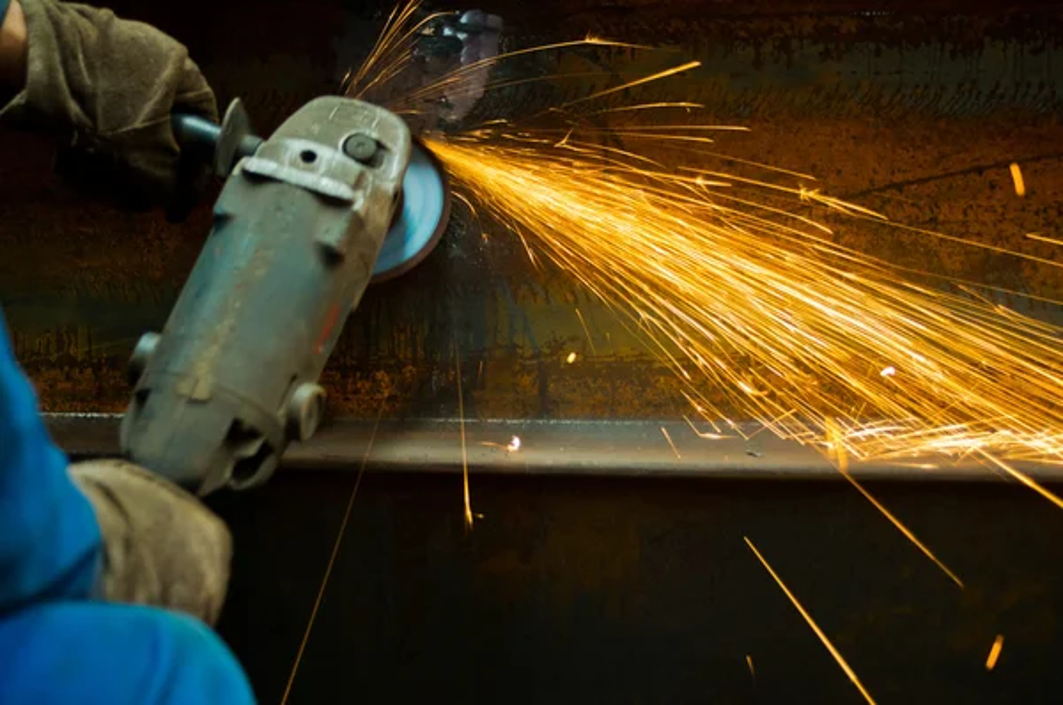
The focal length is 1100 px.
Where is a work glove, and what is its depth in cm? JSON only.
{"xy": [156, 541], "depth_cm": 64.6}
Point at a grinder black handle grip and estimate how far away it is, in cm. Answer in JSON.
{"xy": [218, 137], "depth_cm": 81.1}
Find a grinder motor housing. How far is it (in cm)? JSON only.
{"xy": [266, 300], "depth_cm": 71.8}
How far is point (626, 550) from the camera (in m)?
0.929
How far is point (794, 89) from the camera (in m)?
0.978
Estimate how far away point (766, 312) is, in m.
0.978
